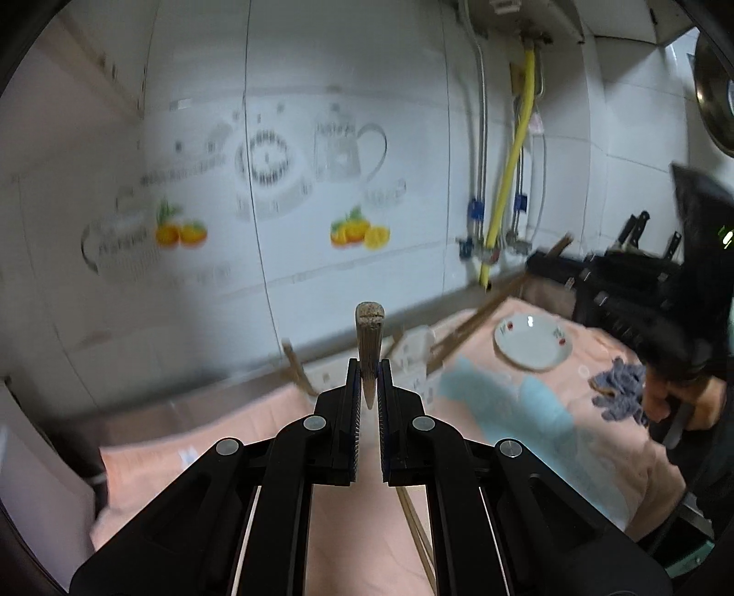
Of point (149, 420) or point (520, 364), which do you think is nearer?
point (149, 420)

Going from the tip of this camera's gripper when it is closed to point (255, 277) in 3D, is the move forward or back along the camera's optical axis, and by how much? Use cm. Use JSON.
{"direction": "forward", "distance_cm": 21.1}

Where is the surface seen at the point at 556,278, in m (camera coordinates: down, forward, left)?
(-0.013, 0.165, -0.129)

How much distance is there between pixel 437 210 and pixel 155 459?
628 millimetres

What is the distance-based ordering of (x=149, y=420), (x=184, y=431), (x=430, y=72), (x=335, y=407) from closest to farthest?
(x=335, y=407) → (x=149, y=420) → (x=184, y=431) → (x=430, y=72)

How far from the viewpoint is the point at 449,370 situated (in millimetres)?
522

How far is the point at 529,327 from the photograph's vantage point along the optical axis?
58.5 cm

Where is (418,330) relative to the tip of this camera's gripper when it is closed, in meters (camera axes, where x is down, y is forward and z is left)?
(0.013, 0.269, -0.070)

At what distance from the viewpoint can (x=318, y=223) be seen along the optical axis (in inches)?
14.24

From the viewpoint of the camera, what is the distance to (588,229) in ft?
1.752

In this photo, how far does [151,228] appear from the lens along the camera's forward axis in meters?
0.244

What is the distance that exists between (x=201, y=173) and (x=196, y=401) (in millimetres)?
296

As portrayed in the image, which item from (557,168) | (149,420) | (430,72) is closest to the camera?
(149,420)

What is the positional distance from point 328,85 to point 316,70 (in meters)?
0.028

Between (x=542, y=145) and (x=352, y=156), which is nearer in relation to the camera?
(x=352, y=156)

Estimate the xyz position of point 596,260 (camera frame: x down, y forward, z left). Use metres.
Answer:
(-0.026, 0.154, -0.163)

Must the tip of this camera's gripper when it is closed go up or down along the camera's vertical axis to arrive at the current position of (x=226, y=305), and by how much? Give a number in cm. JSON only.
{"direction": "up", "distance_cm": 2.3}

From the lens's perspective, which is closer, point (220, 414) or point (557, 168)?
point (220, 414)

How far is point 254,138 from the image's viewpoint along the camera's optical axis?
273 millimetres

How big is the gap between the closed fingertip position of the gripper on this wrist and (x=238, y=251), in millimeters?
262

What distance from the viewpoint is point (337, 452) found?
0.222 ft

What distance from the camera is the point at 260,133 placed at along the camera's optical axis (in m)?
0.273

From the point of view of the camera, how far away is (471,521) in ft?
0.132

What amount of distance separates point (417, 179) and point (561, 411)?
47.2 centimetres

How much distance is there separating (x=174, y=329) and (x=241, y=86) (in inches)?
12.28

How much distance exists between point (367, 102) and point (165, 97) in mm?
263

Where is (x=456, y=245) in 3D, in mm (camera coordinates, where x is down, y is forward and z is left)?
(-100, 525, -169)
